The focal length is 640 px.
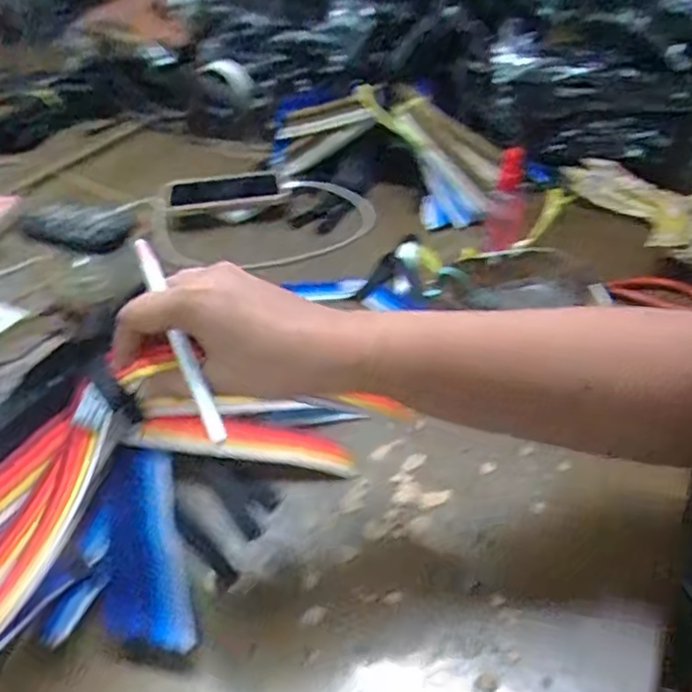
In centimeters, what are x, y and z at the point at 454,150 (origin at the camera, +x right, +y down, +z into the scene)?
(12.5, -22.4, 74.2)

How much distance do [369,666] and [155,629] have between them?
0.12 meters

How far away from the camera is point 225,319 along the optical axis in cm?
31.9

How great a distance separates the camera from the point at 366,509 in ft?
1.49

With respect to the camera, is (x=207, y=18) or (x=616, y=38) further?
(x=207, y=18)

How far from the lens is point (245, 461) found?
1.555 ft

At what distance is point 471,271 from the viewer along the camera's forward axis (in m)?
0.62

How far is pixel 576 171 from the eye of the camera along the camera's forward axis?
0.77 meters

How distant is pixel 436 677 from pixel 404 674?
0.058 feet

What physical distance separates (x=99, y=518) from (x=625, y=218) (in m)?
0.63

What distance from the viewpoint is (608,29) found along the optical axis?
0.68 meters

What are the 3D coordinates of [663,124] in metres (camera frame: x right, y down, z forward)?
(0.376, -0.263, 0.765)

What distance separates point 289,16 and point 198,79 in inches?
6.39

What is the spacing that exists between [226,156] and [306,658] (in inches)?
32.44

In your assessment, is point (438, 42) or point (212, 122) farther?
point (212, 122)

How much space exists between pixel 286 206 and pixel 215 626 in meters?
0.52

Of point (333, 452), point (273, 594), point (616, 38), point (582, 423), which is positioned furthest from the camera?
point (616, 38)

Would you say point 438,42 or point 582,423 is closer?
point 582,423

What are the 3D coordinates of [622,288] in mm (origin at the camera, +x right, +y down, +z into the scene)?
(268, -56, 626)

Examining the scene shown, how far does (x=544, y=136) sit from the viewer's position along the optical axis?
81.7cm

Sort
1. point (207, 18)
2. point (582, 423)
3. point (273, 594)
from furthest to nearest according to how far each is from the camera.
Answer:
1. point (207, 18)
2. point (273, 594)
3. point (582, 423)

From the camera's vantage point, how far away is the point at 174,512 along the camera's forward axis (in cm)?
45.4

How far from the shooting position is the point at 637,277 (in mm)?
629
